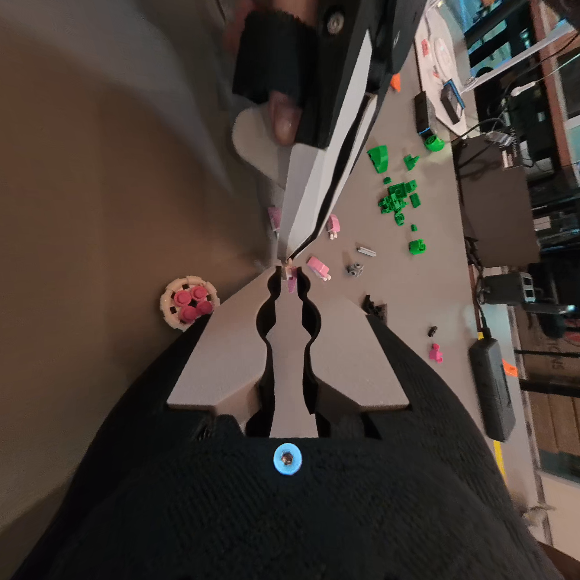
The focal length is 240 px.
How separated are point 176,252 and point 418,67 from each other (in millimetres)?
454

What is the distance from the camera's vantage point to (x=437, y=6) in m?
0.433

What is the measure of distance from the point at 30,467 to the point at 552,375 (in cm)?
430.7

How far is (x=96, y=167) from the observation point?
0.112 m

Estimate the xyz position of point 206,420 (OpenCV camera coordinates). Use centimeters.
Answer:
(-2.1, 3.3, 6.1)

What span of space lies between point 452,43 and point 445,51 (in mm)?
123

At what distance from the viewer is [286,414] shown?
0.156 m

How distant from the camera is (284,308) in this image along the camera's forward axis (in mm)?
165

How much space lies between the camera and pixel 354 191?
22.8 cm

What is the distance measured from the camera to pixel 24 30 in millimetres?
102

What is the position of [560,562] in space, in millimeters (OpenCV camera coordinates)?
(388, 390, 348)

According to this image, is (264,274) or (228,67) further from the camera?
(228,67)

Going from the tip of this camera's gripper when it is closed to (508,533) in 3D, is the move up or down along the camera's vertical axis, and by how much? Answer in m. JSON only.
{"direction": "down", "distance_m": 0.057}

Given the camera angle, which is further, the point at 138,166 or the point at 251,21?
the point at 138,166

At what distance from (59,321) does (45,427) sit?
0.131 ft

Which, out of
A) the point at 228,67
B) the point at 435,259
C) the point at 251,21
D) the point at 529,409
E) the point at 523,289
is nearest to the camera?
the point at 251,21

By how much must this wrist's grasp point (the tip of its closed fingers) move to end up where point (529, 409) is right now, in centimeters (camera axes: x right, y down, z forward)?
(281.5, 142.0, 270.4)

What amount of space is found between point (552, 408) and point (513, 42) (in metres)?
3.475

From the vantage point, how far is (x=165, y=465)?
4.9 cm

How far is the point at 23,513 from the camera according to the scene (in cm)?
8.6

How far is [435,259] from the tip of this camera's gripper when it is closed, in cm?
24.9

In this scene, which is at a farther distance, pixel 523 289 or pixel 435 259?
pixel 523 289

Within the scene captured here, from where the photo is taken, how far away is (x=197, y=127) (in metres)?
0.143

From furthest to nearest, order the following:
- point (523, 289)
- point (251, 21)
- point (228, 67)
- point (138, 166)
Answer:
point (523, 289), point (228, 67), point (138, 166), point (251, 21)

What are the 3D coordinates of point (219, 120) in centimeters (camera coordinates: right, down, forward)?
(-4.4, -10.6, 15.3)

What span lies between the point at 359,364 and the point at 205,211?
4.63 inches

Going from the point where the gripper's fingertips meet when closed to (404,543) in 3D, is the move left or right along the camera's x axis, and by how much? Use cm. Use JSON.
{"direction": "right", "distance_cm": 1.9}
